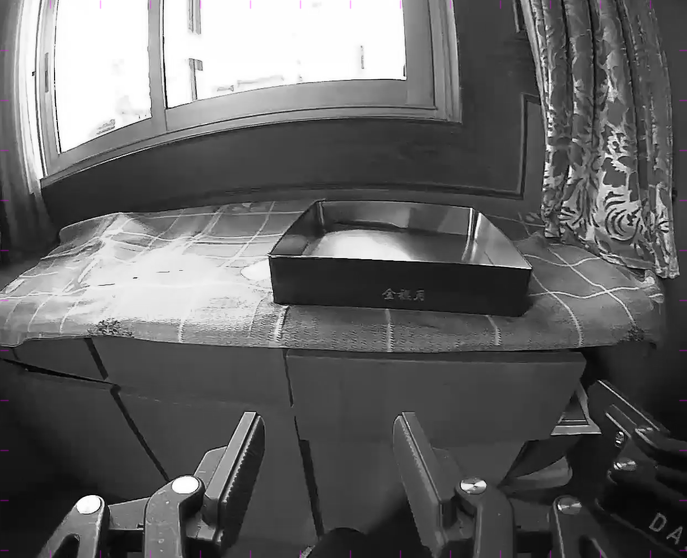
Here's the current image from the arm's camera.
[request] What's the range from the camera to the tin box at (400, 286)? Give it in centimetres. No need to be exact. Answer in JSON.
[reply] {"result_cm": 33}
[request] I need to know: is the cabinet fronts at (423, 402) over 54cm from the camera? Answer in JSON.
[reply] {"result": false}
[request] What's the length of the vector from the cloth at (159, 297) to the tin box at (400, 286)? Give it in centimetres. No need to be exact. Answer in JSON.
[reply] {"result_cm": 28}
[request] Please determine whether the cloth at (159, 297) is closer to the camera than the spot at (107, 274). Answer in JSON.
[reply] {"result": true}
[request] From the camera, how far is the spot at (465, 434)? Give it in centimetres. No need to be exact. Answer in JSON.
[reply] {"result_cm": 34}
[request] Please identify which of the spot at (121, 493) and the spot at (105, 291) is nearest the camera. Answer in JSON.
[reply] {"result": "spot at (105, 291)"}
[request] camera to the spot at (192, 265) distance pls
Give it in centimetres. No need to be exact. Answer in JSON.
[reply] {"result_cm": 46}
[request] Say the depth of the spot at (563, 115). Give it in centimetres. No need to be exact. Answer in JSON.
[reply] {"result_cm": 48}
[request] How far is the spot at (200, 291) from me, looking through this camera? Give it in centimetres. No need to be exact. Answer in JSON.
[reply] {"result_cm": 38}
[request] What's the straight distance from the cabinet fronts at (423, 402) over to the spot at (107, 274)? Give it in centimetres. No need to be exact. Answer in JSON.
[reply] {"result_cm": 50}
